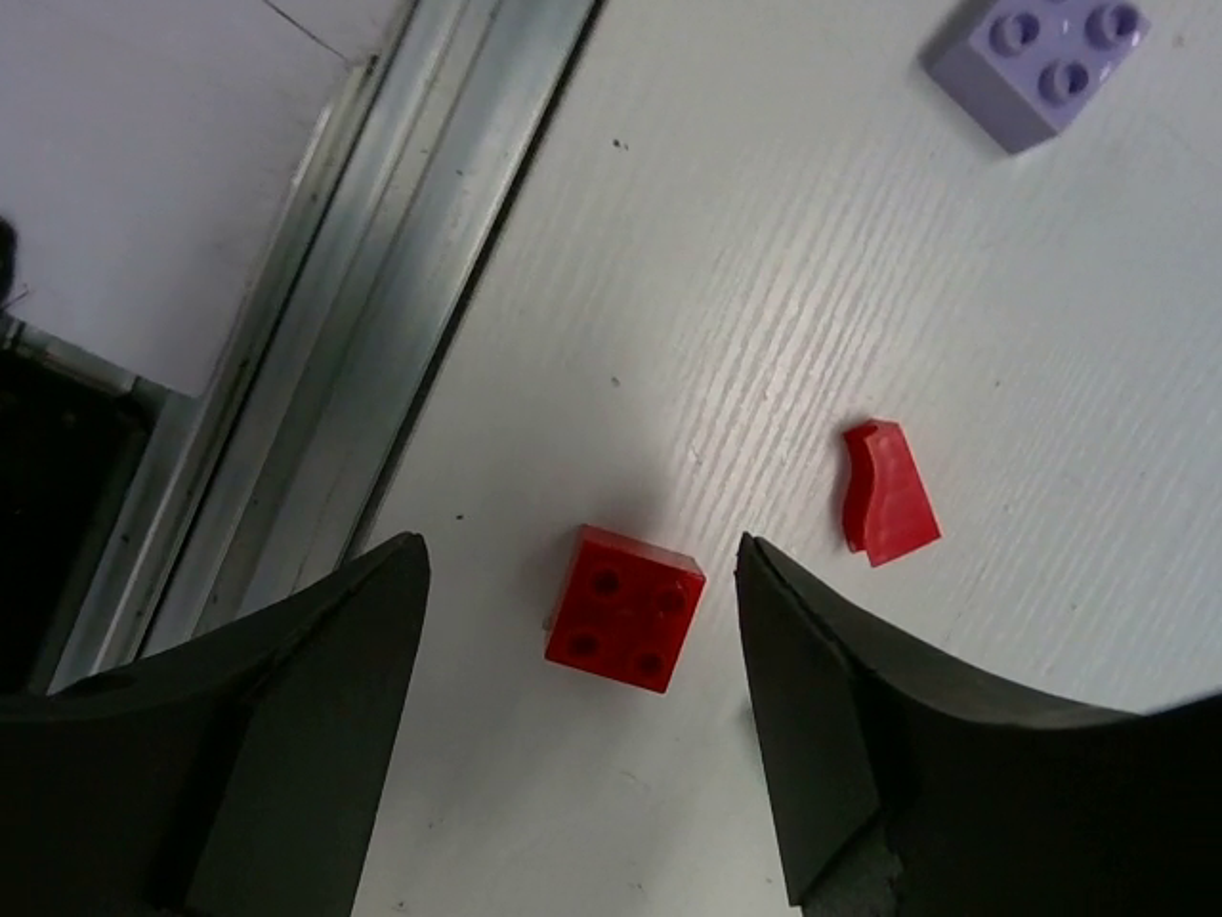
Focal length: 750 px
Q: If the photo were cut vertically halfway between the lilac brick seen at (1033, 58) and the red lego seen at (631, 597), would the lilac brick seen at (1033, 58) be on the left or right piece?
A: right
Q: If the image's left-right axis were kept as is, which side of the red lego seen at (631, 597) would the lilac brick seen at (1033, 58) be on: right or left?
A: right
